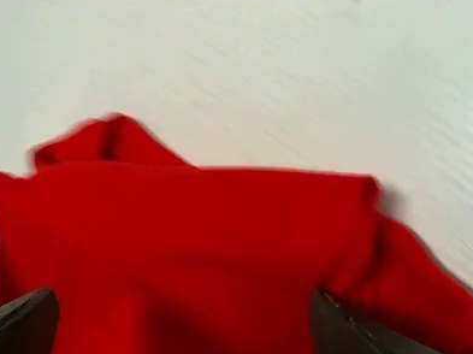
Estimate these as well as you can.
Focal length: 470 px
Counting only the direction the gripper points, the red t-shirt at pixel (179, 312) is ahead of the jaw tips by 1.1 cm.
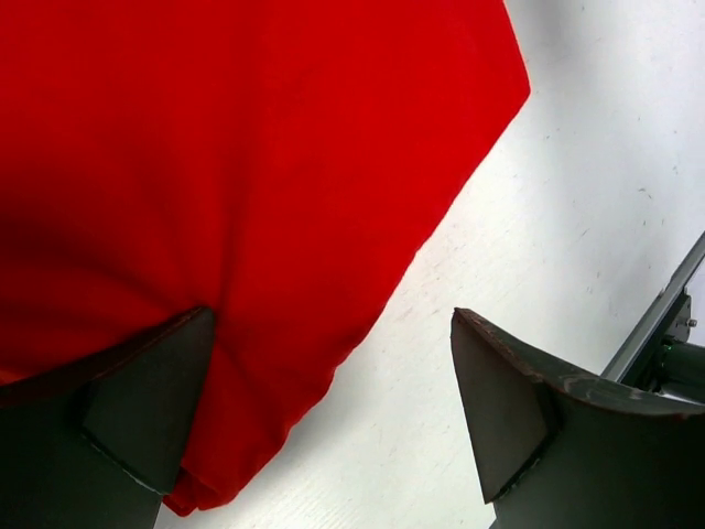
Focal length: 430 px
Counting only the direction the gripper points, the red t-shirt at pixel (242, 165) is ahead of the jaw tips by 4.0 cm.
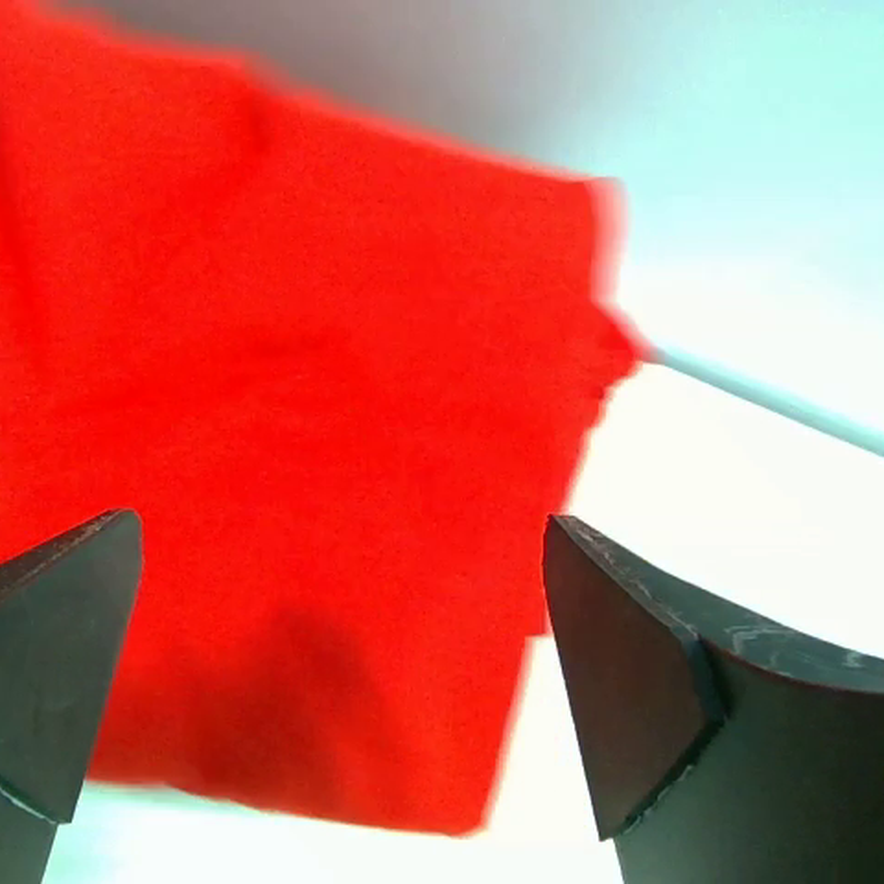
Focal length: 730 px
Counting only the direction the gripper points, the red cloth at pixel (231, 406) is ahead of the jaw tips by 7.9 cm.
